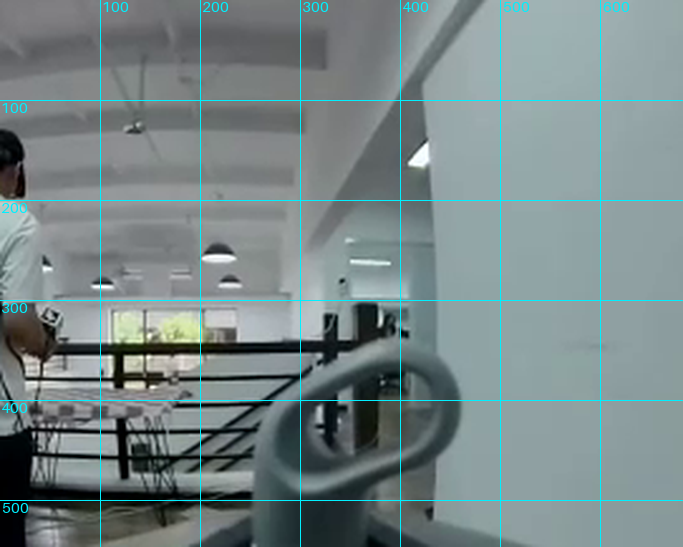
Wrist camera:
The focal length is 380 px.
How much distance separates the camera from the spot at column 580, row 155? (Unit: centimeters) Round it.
76 cm
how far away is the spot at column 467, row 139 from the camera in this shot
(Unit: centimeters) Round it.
122 cm
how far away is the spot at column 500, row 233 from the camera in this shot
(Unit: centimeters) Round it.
106 cm
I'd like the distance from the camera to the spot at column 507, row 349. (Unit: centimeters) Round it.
100 cm
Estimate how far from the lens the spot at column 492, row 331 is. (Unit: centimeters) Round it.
108 cm
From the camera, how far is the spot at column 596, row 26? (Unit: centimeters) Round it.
68 cm
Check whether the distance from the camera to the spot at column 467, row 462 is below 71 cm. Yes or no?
no
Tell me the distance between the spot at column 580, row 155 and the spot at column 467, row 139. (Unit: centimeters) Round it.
51 cm
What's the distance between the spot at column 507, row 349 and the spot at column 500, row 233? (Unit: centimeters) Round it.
33 cm
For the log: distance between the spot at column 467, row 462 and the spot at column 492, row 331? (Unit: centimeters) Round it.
45 cm
